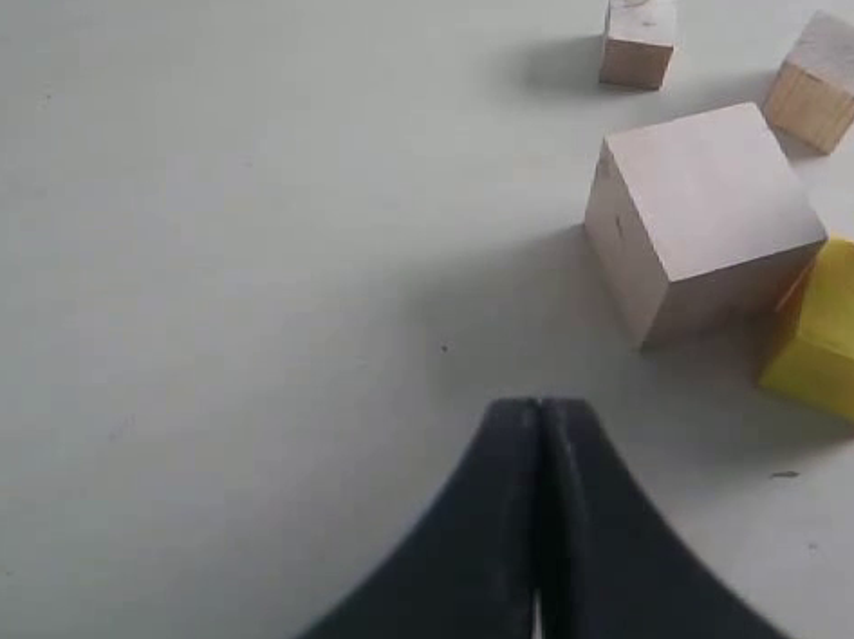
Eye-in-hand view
Prompt: narrower than 2 in, the medium wooden cube at (705, 228)? Yes or no?
Response: No.

Prompt: Please tell me the depth of the tiny cube at (836, 62) as seen from the camera. Use inches. Reply in plain English.
Response: The tiny cube at (836, 62) has a depth from the camera of 19.2 in.

Prompt: Give an estimate of the distance between the tiny cube at (836, 62) and the medium wooden cube at (705, 228). Use inches. Reply in plain English.
Response: The straight-line distance between the tiny cube at (836, 62) and the medium wooden cube at (705, 228) is 6.3 in.

